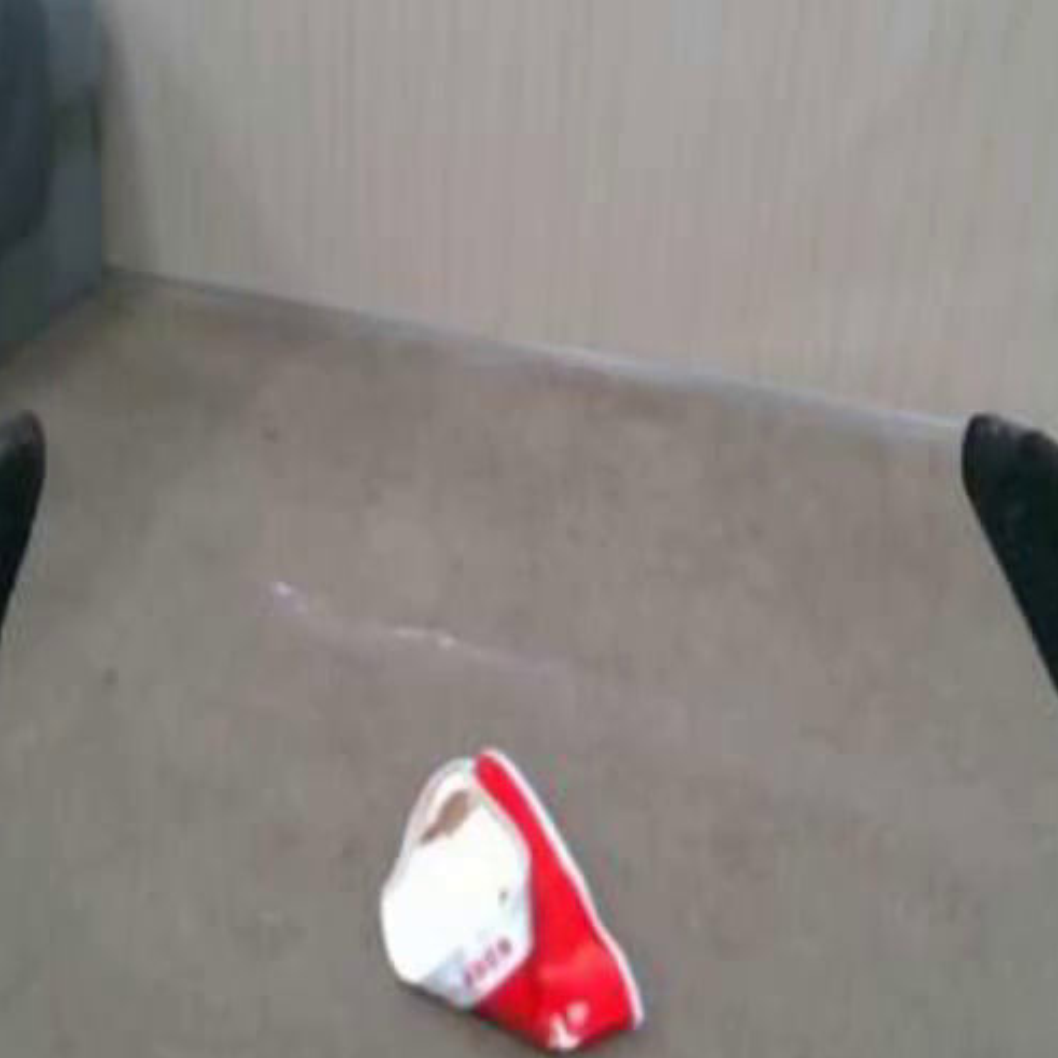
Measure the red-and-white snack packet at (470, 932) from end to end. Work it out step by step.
Physical size ≈ 10.7 cm
Edges: (395, 973), (580, 875)
Size in pixels = √((580 − 395)² + (973 − 875)²) = 209 px
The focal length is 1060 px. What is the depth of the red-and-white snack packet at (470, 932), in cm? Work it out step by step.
Depth = focal length × physical size ÷ size in pixels = 1060 × 10.7 ÷ 209 = 54.3 cm
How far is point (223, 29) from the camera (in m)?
1.148
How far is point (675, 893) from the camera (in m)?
0.606
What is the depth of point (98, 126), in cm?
121.4
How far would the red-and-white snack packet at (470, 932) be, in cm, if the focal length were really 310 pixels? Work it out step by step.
Depth = focal length × physical size ÷ size in pixels = 310 × 10.7 ÷ 209 = 15.9 cm
